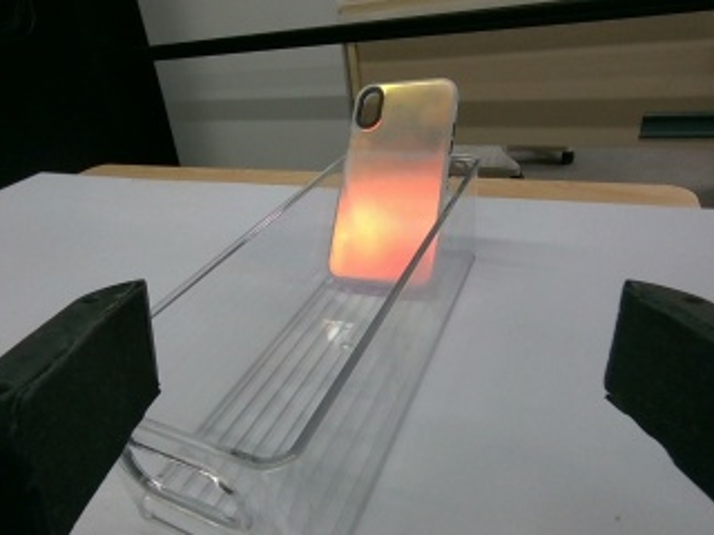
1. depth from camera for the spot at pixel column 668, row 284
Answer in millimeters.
300 millimeters from the camera.
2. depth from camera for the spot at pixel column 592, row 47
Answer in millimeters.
1221 millimeters from the camera.
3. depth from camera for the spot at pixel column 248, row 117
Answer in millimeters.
1687 millimeters from the camera.
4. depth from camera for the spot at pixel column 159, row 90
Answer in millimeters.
1553 millimeters from the camera.
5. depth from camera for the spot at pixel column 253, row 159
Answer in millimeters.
1775 millimeters from the camera.
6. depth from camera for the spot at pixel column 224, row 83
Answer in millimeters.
1652 millimeters from the camera.
